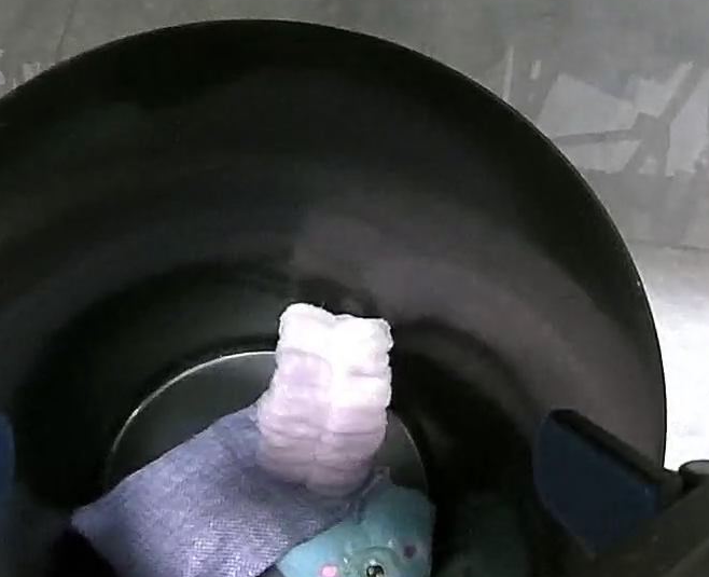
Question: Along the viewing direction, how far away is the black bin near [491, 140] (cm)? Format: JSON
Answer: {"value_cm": 23.4}

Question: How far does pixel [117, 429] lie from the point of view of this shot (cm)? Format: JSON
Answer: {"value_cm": 43.2}

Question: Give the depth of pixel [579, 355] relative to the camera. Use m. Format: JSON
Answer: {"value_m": 0.236}

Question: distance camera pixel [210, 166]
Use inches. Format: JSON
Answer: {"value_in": 10.9}

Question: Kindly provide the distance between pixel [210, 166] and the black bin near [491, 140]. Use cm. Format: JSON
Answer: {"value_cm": 10.1}

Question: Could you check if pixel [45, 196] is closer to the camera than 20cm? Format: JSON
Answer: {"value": false}

